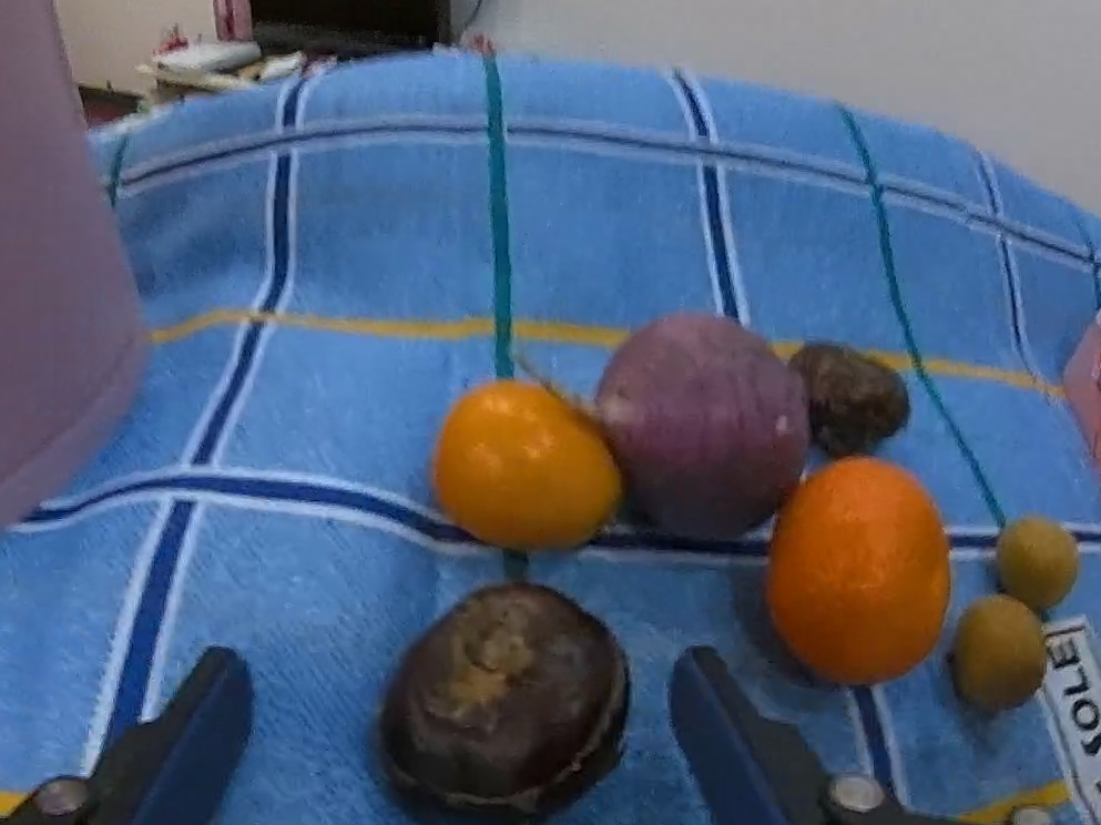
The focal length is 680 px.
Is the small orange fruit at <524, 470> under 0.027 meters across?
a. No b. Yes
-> a
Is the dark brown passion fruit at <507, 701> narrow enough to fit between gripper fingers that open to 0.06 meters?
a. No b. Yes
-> b
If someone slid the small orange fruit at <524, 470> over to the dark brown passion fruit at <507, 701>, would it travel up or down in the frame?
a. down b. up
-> a
